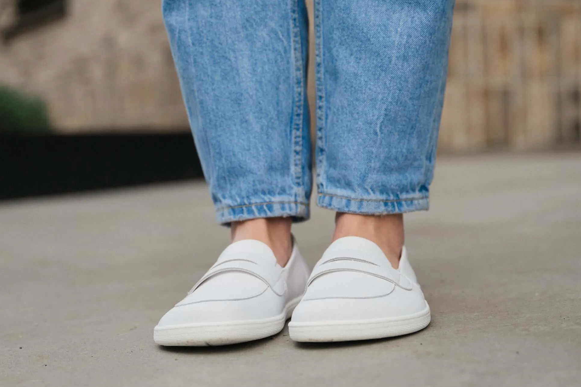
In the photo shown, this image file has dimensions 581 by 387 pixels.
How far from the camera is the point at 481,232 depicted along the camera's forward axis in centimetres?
171

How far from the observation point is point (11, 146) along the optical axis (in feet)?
10.7

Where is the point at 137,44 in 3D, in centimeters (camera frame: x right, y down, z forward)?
(-101, -98, 532)

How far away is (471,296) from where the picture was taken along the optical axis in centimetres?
109

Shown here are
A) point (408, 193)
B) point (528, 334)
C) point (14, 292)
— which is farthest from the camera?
point (14, 292)

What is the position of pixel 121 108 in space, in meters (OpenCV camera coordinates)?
(-1.16, -0.58, 5.55)

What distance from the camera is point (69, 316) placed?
114cm

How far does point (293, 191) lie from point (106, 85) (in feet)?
16.2

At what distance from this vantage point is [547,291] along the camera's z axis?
1067 millimetres

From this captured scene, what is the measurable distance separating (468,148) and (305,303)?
3173 millimetres

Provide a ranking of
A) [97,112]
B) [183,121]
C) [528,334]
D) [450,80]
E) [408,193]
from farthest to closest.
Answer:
[97,112], [183,121], [450,80], [408,193], [528,334]

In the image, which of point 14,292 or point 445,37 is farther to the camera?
point 14,292

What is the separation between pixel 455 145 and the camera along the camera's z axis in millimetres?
3922

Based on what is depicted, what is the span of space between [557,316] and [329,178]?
0.32m

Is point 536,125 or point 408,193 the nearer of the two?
point 408,193

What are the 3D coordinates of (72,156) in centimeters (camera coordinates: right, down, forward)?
(-92, -16, 342)

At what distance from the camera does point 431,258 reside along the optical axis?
144cm

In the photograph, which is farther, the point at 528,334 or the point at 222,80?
the point at 222,80

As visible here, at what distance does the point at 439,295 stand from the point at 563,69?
3190 millimetres

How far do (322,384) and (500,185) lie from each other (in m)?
2.04

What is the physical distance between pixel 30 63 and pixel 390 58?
6270mm

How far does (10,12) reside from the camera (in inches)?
286

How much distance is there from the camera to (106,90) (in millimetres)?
5728
